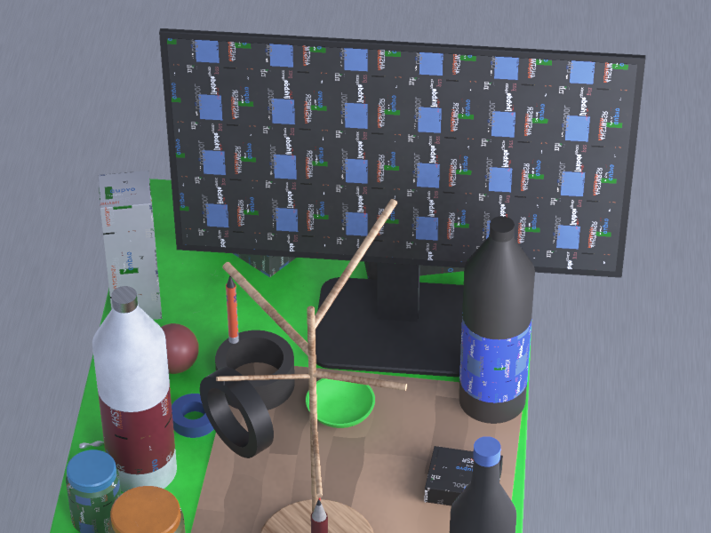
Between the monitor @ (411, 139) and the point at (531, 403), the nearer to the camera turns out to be the monitor @ (411, 139).
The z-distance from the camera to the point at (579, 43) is 15.2 feet.
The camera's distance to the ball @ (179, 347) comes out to 9.6 feet.
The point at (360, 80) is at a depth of 9.0 feet.
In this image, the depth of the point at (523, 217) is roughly 9.4 feet.
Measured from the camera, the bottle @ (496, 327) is 9.1 feet away.
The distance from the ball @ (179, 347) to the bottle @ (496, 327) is 1.4 feet.
